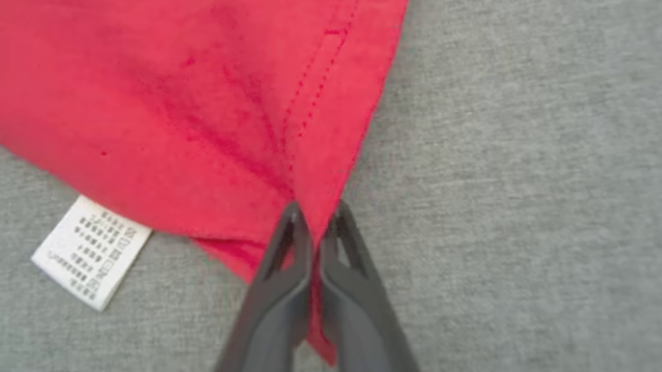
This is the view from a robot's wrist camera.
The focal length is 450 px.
| the spot at pixel (142,10) z distance from camera | 13.3 cm |
| measured distance the spot at pixel (142,10) to the spot at pixel (356,78) | 7.2 cm |
| camera depth of the spot at pixel (601,279) | 9.9 cm |
| the spot at pixel (543,335) depth from viewpoint | 9.8 cm |
| the spot at pixel (478,329) distance from lens | 10.0 cm |
| true distance the spot at pixel (601,279) to the spot at pixel (568,203) | 1.7 cm |
| distance camera to the spot at pixel (356,78) | 11.6 cm |
